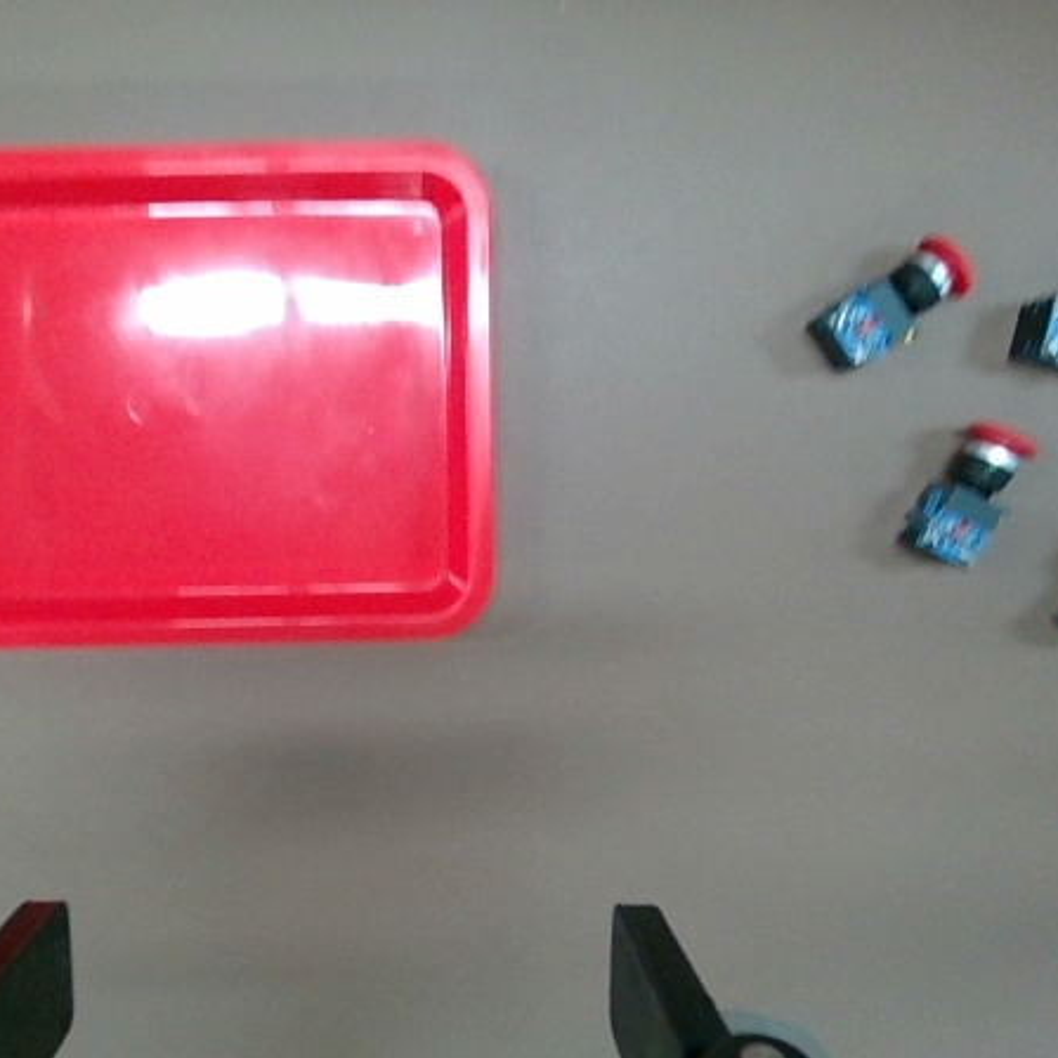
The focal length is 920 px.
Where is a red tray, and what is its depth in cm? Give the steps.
Position in the image: (183, 379)
Opposite edges: (171, 149), (180, 640)
Span in pixels = √((180 − 171)² + (640 − 149)²) = 491 px
True span ≈ 25.6 cm
Depth = focal length × true span / span in pixels = 920 × 25.6 / 491 = 48.0 cm
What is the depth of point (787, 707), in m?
0.550
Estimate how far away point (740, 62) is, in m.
0.491
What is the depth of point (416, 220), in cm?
49.9
